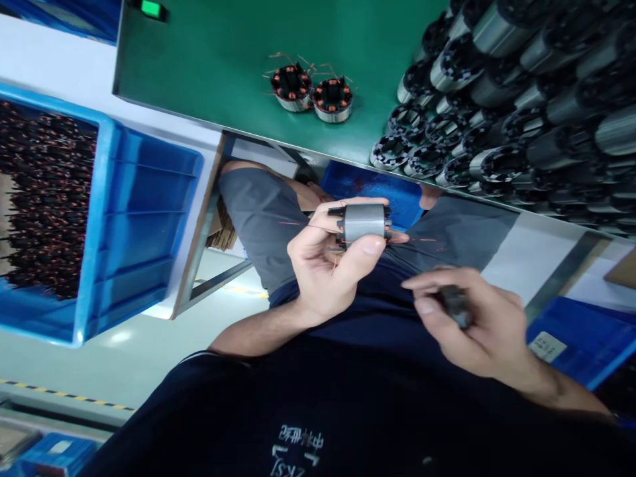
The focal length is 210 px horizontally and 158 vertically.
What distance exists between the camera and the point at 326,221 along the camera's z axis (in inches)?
6.09

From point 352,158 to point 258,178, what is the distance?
0.205m

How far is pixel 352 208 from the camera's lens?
0.468 ft

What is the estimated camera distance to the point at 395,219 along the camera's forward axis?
1.030m

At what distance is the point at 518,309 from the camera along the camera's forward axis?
139 mm

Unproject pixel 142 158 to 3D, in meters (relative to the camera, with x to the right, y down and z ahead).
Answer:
(-0.253, -0.154, 0.331)

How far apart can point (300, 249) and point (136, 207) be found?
1.130 feet

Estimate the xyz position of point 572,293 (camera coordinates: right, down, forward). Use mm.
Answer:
(561, 161, 403)

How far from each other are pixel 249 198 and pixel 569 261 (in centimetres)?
73.6

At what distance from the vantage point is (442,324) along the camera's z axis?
5.76 inches

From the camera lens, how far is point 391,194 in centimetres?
102.3

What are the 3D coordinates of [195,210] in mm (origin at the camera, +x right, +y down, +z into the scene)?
(-255, -80, 465)

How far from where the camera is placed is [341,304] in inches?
6.59

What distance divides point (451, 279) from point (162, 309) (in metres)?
0.671

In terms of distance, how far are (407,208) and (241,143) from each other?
849mm

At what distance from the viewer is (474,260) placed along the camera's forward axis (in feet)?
1.207

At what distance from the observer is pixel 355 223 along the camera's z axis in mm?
137
